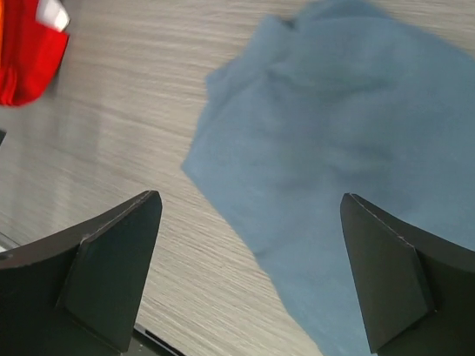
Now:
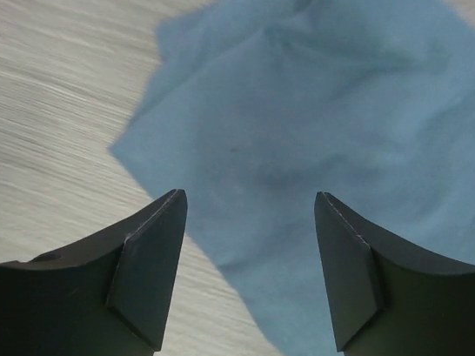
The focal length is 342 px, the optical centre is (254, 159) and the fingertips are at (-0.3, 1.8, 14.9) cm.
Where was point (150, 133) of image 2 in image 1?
[204, 153]
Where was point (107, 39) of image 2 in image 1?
[178, 91]
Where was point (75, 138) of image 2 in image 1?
[162, 161]
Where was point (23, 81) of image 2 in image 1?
[132, 125]
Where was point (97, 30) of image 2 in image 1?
[172, 86]
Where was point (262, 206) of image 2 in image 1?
[281, 206]
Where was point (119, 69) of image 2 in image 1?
[185, 110]
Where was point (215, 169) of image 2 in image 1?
[244, 178]
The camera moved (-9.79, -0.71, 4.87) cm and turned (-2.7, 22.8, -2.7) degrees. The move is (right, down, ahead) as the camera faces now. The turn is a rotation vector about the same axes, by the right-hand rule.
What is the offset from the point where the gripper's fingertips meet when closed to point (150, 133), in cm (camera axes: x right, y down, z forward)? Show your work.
Same point in image 1: (204, 153)
Lens distortion: small
Without the rotation = (204, 153) rotated by (2.7, -22.8, 2.7) degrees = (48, 128)
Parallax in x = 48 - 150 = -102 px
Pixels from centre = 48 - 254 = -206 px
Depth = (focal length * move right - pixels from centre * move ahead) / parallax = (342 * (-9.79) - (-206) * 4.87) / (-102) = (-3348.18 - (-1003.22)) / (-102) = -2344.96 / (-102) = 23.0 cm
Right of the camera = (x - centre x) * depth / focal length = (150 - 254) * 23.0 / 342 = -7.0 cm
Down from the camera = (y - centre y) * depth / focal length = (133 - 159) * 23.0 / 342 = -1.7 cm
Offset = (right, down, depth) - fingertips = (-7.0, -1.7, 23.0) - (-0.3, 1.8, 14.9) = (-6.7, -3.5, 8.1) cm
If I closed now, would that point be between the fingertips? no
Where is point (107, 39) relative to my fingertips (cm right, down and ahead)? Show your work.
Same point in image 1: (178, 91)
Lens distortion: small
Without the rotation = (178, 91) rotated by (2.7, -22.8, 2.7) degrees = (14, 51)
Parallax in x = 14 - 107 = -93 px
Pixels from centre = 14 - 254 = -240 px
Depth = (focal length * move right - pixels from centre * move ahead) / parallax = (342 * (-9.79) - (-240) * 4.87) / (-93) = (-3348.18 - (-1168.8)) / (-93) = -2179.38 / (-93) = 23.4 cm
Right of the camera: about -10.2 cm
Down from the camera: about -8.3 cm
Offset = (right, down, depth) - fingertips = (-10.2, -8.3, 23.4) - (-0.3, 1.8, 14.9) = (-9.9, -10.1, 8.5) cm
If I closed now, would that point be between the fingertips? no
